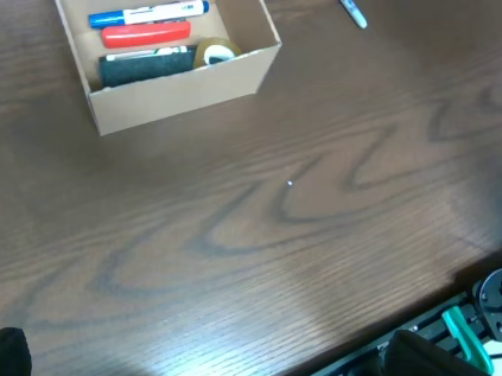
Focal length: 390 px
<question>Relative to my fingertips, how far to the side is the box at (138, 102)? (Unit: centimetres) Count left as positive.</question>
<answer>6.4</answer>
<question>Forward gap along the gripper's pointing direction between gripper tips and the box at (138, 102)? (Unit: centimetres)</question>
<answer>31.6</answer>
